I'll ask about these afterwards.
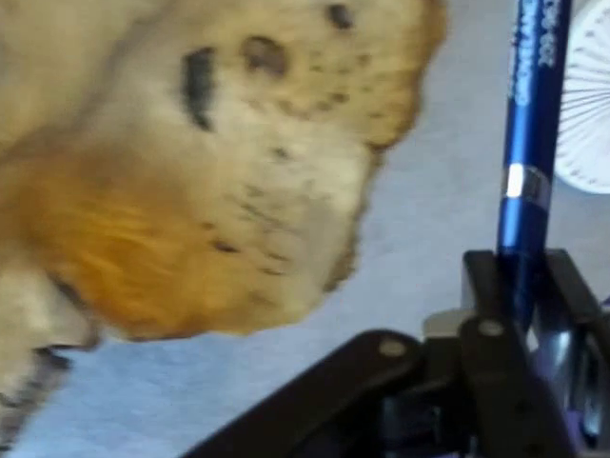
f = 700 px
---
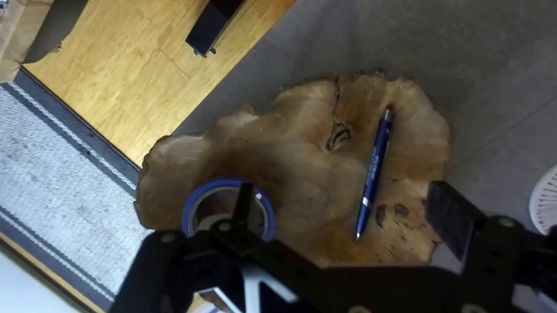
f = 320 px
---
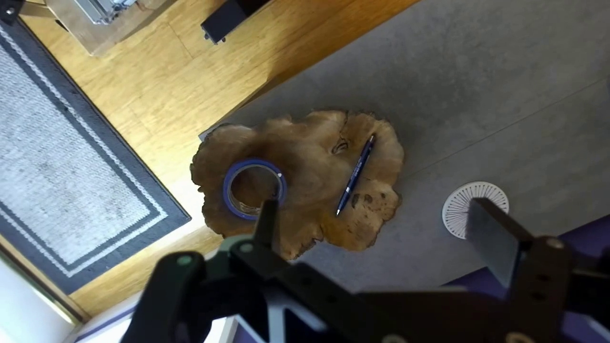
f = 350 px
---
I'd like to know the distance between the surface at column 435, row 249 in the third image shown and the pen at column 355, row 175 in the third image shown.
The surface at column 435, row 249 in the third image shown and the pen at column 355, row 175 in the third image shown sit about 213 mm from each other.
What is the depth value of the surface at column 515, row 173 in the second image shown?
Relative to the camera, the surface at column 515, row 173 in the second image shown sits at a depth of 315 mm.
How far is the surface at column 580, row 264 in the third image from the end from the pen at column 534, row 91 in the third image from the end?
From the surface at column 580, row 264 in the third image from the end to the pen at column 534, row 91 in the third image from the end it is 231 mm.
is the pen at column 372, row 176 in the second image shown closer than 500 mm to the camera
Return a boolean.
True
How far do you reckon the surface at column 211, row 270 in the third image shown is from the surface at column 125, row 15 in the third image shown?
The 3D distance between the surface at column 211, row 270 in the third image shown and the surface at column 125, row 15 in the third image shown comes to 476 mm.
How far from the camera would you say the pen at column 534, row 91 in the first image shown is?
The distance from the camera to the pen at column 534, row 91 in the first image shown comes out to 131 mm.
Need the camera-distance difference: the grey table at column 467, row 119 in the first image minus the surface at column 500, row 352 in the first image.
The depth offset of the grey table at column 467, row 119 in the first image relative to the surface at column 500, row 352 in the first image is 158 mm.
